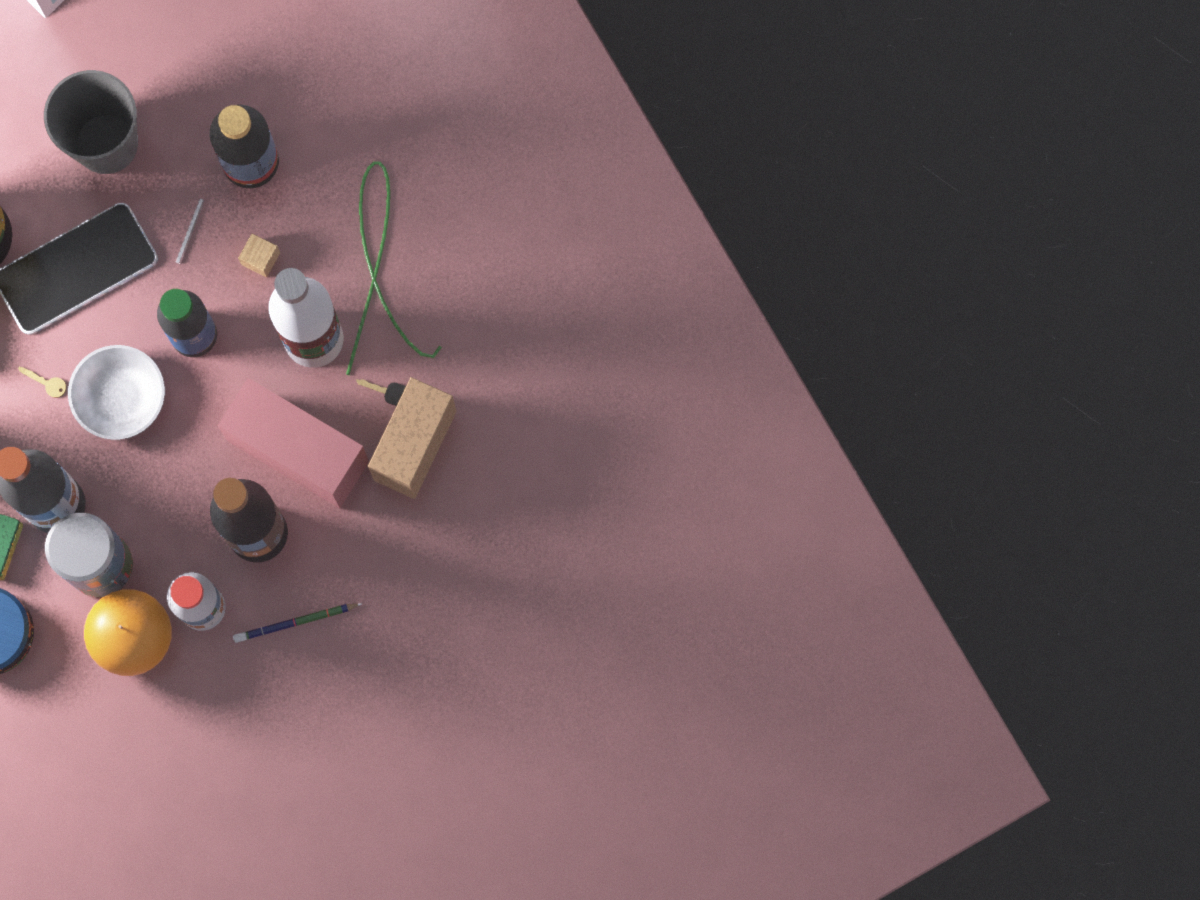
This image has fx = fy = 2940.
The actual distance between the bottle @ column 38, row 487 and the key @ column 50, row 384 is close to 0.21m.
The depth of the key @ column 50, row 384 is 2.94m.
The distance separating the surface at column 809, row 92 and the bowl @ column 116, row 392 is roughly 1.17m.
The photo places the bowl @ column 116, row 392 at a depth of 2.94m.
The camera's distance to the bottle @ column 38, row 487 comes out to 2.75m.
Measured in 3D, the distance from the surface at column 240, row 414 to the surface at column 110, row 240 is 0.25m.
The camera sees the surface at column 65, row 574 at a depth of 2.79m.
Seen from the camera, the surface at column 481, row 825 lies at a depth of 2.86m.
